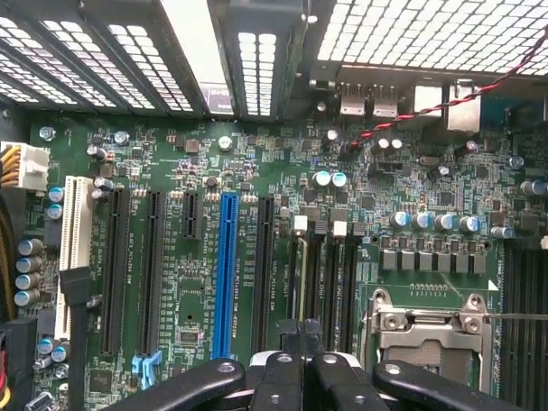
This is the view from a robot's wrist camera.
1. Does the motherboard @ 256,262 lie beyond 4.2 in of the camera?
yes
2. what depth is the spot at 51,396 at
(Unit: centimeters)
Estimated at 19 cm.
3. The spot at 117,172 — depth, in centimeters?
Roughly 20 cm.
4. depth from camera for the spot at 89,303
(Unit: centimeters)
It's about 19 cm away.
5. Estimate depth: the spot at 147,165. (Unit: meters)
I'd estimate 0.20 m.
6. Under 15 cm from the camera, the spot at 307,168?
no
